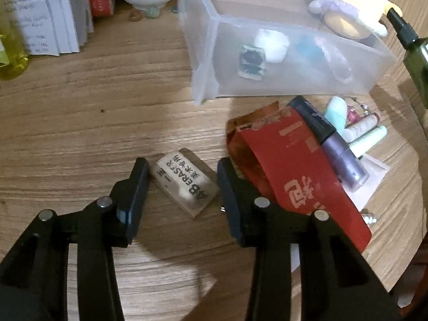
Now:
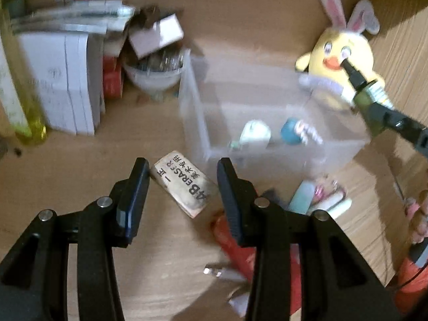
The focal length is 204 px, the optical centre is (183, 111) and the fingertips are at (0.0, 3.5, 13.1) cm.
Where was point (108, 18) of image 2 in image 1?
out of view
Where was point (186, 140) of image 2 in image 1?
[189, 49]
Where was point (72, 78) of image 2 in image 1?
out of view
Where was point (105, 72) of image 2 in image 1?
out of view
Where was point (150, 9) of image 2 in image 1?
out of view
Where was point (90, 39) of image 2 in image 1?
out of view
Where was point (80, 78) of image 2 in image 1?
out of view
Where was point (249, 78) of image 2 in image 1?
out of view
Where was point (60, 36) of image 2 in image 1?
out of view
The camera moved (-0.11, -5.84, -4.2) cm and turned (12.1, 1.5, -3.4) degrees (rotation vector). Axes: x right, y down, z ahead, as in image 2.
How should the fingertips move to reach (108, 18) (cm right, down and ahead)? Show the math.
In image 1: out of view, so can't triangulate
Estimated depth ≈ 19.9 cm
Right of the camera ≈ -8.3 cm
Down from the camera ≈ -10.4 cm
From the fingertips = (right, down, depth) - fingertips = (-8.3, -10.4, 19.9) - (0.0, 3.5, 13.1) = (-8.3, -13.9, 6.8) cm
If I closed now, would that point be between the fingertips? no
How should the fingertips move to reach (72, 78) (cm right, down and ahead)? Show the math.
In image 1: out of view, so can't triangulate
Estimated depth ≈ 18.9 cm
Right of the camera ≈ -11.5 cm
Down from the camera ≈ -3.5 cm
From the fingertips = (right, down, depth) - fingertips = (-11.5, -3.5, 18.9) - (0.0, 3.5, 13.1) = (-11.5, -7.0, 5.8) cm
If I closed now, would that point be between the fingertips? no
